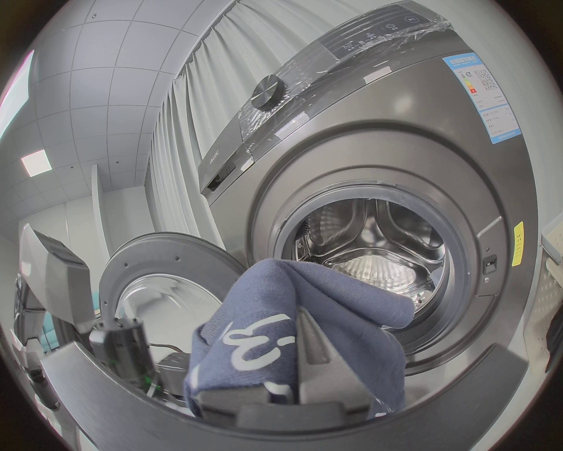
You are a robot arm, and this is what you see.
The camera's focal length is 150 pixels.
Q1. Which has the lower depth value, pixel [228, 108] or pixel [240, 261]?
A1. Pixel [240, 261]

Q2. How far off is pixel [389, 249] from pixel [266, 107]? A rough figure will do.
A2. 19 inches

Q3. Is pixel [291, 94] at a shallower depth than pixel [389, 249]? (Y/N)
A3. Y

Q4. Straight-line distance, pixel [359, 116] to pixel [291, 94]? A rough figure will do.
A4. 4 inches

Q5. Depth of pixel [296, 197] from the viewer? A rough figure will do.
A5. 9 inches

